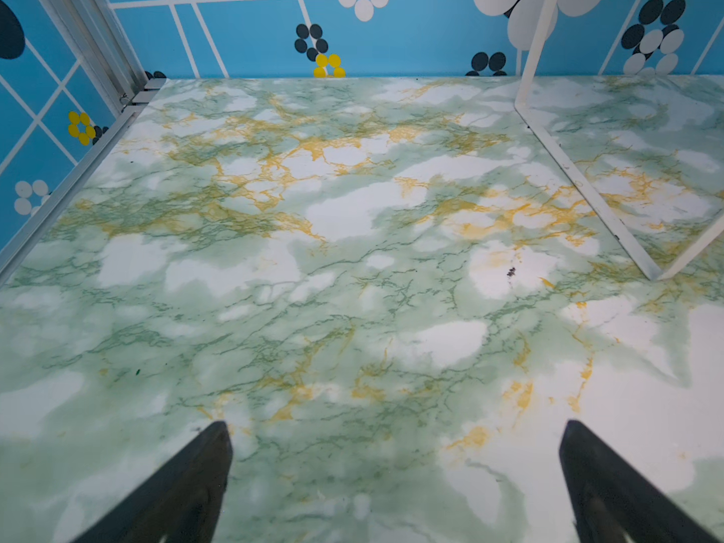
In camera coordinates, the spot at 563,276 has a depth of 20.4 cm.
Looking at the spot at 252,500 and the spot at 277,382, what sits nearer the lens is the spot at 252,500.
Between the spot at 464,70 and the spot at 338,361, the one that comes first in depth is the spot at 338,361.
